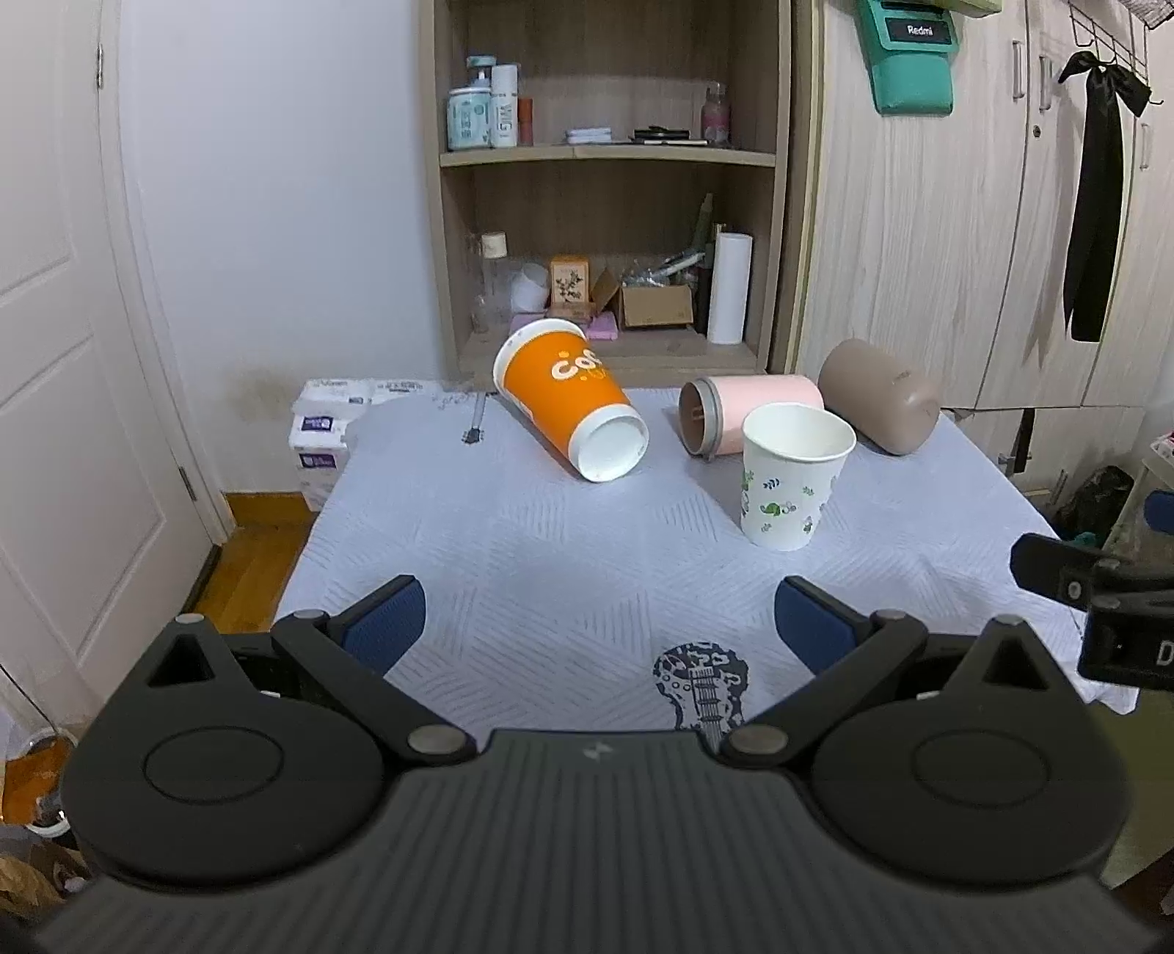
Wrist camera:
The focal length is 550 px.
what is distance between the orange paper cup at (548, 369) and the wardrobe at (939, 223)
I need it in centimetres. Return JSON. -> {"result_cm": 64.5}
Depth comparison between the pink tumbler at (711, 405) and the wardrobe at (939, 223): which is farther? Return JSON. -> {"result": "wardrobe"}
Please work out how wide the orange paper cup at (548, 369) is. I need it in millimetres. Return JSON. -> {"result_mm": 69}
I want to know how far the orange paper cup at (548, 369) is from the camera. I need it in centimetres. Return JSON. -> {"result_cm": 42.4}
